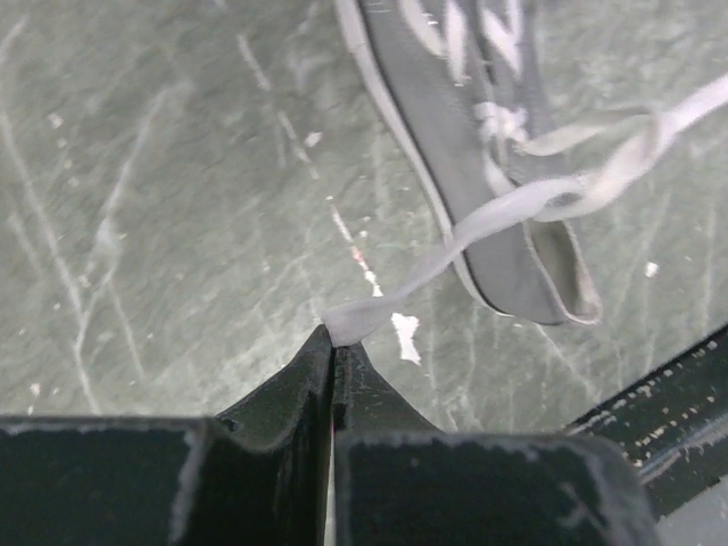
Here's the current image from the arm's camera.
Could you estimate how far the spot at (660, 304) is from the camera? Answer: 341 mm
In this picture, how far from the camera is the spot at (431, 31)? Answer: 223 mm
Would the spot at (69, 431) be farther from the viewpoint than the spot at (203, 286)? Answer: no
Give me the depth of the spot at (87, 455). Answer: 32 mm
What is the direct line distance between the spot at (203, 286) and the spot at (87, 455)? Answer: 251 mm
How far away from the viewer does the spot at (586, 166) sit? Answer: 303 mm
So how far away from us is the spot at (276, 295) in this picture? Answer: 282 mm
